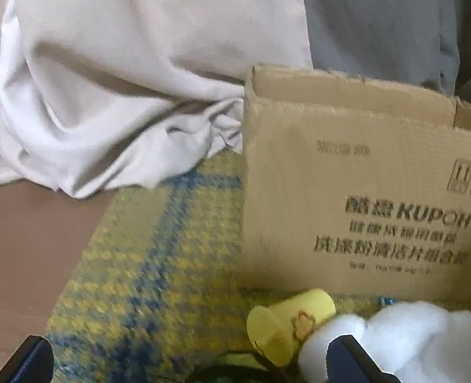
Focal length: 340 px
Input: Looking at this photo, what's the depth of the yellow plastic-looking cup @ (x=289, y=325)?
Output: 0.191 metres
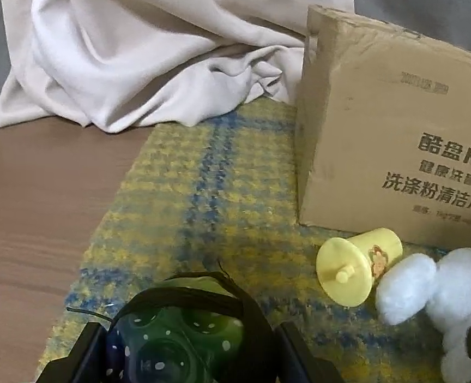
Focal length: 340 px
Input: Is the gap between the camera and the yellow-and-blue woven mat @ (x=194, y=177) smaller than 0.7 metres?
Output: yep
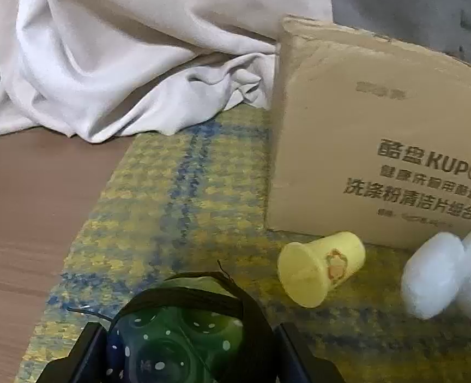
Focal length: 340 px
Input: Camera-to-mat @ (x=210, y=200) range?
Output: 0.294 metres
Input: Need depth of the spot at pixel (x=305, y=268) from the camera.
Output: 0.197 metres
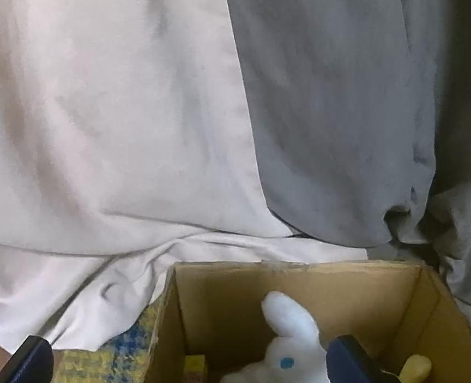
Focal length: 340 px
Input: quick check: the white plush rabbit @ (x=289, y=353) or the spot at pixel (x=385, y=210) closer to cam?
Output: the white plush rabbit @ (x=289, y=353)
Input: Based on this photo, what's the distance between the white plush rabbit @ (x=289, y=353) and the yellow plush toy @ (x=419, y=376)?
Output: 0.122 metres
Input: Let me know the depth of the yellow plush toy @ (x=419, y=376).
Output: 0.223 metres
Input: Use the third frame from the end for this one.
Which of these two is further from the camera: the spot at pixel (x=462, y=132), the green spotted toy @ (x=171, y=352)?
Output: the spot at pixel (x=462, y=132)
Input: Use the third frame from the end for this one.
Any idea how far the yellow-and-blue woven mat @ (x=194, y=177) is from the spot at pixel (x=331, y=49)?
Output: 0.167 metres
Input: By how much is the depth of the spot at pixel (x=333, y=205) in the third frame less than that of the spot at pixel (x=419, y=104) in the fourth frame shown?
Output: 0.104 metres
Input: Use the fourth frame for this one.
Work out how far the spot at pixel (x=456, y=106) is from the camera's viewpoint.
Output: 0.352 metres
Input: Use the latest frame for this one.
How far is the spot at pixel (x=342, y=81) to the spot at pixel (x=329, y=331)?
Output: 0.243 metres
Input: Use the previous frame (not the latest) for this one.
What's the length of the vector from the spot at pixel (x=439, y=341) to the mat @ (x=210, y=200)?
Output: 0.219 metres
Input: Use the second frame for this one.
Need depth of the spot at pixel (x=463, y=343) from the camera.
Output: 0.141 metres
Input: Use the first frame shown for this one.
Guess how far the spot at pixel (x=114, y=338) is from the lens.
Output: 0.213 metres
